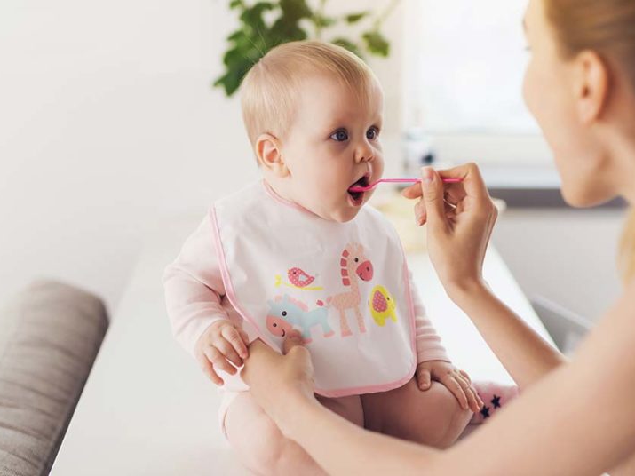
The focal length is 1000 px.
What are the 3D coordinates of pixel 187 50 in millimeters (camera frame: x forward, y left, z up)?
(2297, 294, 427)

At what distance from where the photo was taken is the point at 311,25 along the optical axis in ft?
7.34

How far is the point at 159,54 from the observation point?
230cm

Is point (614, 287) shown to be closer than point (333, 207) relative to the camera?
No

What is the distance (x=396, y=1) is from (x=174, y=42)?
0.51 m

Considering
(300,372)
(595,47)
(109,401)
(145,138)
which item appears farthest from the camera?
(145,138)

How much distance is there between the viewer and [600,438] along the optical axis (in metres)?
0.74

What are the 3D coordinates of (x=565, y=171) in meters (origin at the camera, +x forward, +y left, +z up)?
(0.89, -0.22, 0.06)

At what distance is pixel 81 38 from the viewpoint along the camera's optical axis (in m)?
2.29

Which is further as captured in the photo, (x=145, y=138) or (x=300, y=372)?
(x=145, y=138)

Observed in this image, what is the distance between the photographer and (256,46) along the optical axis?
2.03 metres

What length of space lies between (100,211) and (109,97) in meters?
0.27

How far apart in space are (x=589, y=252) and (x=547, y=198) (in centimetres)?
19

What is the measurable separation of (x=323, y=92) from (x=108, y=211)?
54.2 inches

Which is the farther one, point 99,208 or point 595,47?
point 99,208

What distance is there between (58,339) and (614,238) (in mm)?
1502

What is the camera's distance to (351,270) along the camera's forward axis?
44.8 inches

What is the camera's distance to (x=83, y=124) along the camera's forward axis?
7.64 feet

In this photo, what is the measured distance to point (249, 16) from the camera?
205 centimetres

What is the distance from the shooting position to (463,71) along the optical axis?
2693mm

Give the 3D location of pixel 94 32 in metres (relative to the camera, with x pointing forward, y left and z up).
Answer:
(2.28, 0.50, 0.46)

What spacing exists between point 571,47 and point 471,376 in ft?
2.08

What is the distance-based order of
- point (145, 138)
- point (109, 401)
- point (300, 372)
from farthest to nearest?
point (145, 138), point (109, 401), point (300, 372)
